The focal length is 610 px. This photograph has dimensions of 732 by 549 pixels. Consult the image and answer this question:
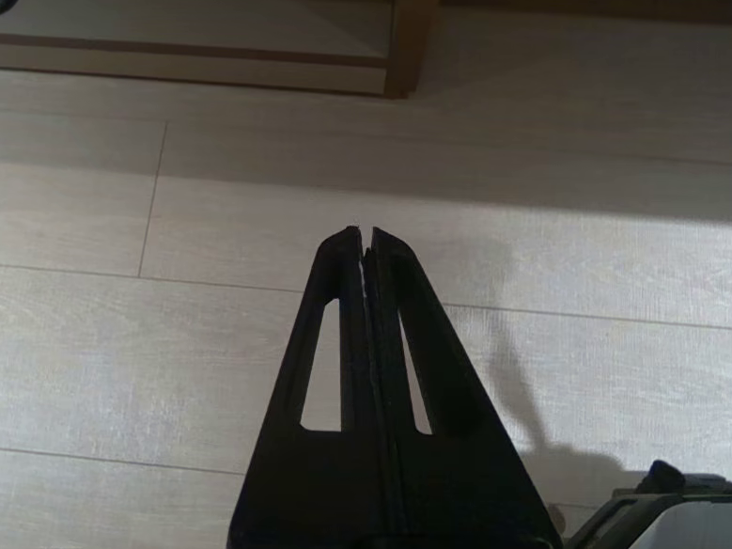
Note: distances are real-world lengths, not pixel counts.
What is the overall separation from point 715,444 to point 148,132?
0.71 meters

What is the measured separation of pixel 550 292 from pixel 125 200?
1.620 feet

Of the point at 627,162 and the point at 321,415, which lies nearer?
the point at 321,415

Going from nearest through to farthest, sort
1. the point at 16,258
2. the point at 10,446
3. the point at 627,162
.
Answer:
the point at 10,446 < the point at 16,258 < the point at 627,162

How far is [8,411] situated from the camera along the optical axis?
619 millimetres

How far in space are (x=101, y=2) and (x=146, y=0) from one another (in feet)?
0.17

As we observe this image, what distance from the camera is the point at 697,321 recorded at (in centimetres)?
69.6

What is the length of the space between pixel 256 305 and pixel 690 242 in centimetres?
49.3

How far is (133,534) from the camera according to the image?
23.48 inches

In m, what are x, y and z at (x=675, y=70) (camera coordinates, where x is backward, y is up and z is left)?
(-0.777, 0.250, -0.374)

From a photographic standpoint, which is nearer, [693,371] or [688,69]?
[693,371]

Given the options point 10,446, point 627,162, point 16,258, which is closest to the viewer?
point 10,446

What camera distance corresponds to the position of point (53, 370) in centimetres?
63.3

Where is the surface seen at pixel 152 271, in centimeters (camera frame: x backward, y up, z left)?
(-66.9, 0.4, 24.1)

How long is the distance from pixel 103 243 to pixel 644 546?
586mm

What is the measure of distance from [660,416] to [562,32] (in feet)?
1.54

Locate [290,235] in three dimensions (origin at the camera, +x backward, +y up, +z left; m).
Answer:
(-0.692, 0.045, 0.087)

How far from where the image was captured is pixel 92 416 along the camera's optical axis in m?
0.62

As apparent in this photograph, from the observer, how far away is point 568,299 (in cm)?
69.3

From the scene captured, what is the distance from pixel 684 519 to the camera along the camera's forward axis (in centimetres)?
40.0

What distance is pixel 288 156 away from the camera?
717mm

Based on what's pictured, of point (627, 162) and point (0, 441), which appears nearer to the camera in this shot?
point (0, 441)

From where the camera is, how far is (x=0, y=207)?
26.64 inches
